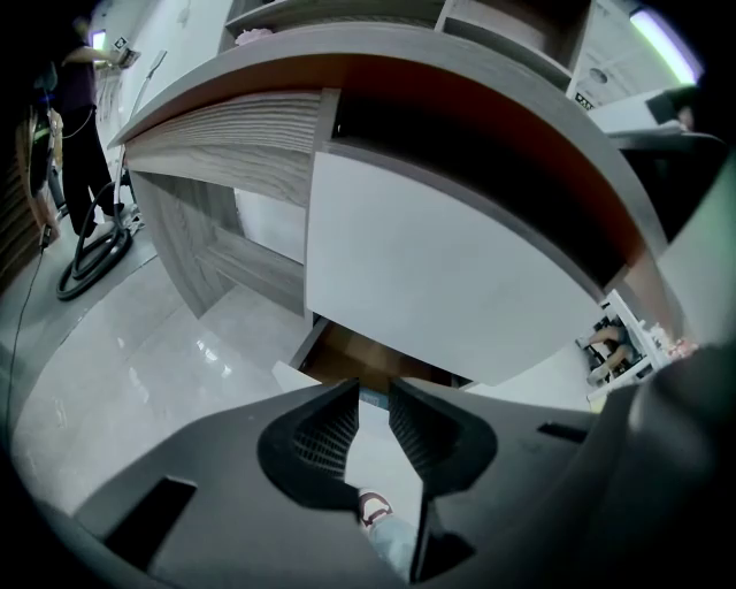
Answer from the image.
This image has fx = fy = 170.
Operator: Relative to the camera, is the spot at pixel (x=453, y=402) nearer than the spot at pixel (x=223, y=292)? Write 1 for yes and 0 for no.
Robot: 1
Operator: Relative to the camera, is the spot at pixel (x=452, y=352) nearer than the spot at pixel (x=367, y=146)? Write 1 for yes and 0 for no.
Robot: 0
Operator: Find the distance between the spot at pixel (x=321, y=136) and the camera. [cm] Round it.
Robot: About 7 cm
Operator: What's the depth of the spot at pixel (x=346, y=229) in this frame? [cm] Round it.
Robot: About 9 cm
